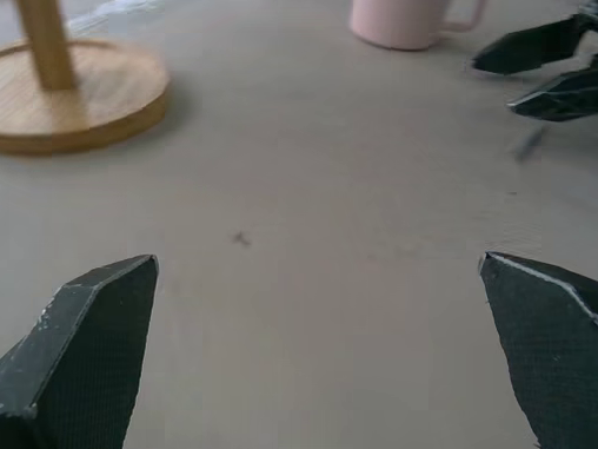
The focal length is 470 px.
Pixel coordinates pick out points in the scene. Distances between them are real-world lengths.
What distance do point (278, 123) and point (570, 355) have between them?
238mm

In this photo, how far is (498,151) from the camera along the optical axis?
0.925 feet

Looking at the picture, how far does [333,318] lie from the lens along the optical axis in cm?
17.6

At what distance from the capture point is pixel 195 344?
0.161 metres

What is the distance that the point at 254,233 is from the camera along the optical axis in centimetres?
21.0

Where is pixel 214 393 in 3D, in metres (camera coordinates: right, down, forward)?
(-0.027, 0.054, 0.146)

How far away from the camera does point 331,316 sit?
17.7 cm

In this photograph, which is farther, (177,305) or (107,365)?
(177,305)

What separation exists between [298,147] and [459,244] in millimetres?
105

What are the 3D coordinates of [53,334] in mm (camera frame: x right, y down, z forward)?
(-34, 15, 63)

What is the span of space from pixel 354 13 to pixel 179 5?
16.8cm

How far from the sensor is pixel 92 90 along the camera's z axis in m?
0.277

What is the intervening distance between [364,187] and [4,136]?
191 mm

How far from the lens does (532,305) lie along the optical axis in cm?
8.4

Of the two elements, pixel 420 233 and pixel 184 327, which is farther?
pixel 420 233

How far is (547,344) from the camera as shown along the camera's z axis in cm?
8.0

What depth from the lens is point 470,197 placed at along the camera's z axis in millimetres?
246

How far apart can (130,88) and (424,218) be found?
191mm

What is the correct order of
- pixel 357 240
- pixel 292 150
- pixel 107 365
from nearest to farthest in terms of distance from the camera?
pixel 107 365
pixel 357 240
pixel 292 150

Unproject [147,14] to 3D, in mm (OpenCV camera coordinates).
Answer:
(-136, -189, 416)

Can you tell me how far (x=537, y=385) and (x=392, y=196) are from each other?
0.164 metres

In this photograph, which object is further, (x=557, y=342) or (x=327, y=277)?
(x=327, y=277)

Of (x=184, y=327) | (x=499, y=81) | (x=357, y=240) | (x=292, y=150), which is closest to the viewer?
(x=184, y=327)
